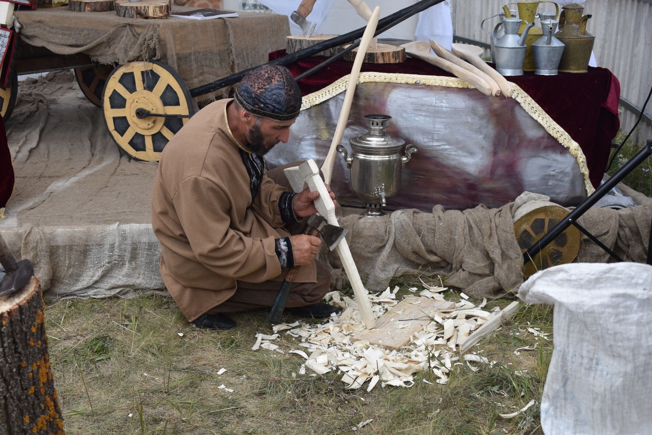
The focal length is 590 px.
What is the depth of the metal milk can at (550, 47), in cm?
343.6
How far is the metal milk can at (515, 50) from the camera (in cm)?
344.5
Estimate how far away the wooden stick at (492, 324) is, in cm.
268.4
